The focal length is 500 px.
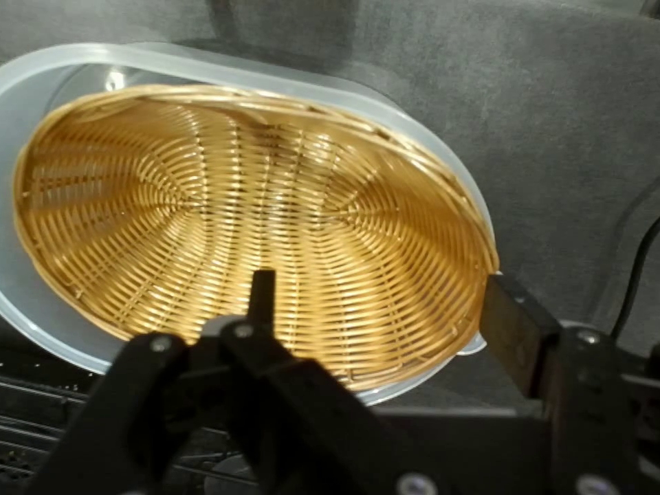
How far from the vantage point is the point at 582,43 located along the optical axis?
0.251 meters

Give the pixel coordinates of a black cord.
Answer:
[643,255]

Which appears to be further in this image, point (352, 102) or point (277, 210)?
point (277, 210)

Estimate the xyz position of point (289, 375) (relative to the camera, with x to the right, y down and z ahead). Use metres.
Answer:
(-0.008, 0.025, 0.096)

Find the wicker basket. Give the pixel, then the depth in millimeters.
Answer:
(265, 206), 294 millimeters

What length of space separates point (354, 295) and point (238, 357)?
177mm

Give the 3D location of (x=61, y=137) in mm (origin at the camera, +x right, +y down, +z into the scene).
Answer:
(-115, -47, 208)

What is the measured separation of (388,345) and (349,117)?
0.122 metres

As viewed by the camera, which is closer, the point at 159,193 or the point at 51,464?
the point at 51,464

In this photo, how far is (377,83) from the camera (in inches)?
10.42

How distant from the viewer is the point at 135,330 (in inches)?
9.96

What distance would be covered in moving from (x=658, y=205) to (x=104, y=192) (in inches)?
11.68

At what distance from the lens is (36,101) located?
0.738ft

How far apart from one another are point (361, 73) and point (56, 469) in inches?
9.14

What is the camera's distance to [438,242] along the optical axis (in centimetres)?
25.8

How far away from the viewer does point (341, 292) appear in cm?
28.5

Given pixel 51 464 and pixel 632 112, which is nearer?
pixel 51 464

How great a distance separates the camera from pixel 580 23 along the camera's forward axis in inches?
9.73

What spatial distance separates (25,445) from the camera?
14.89 inches
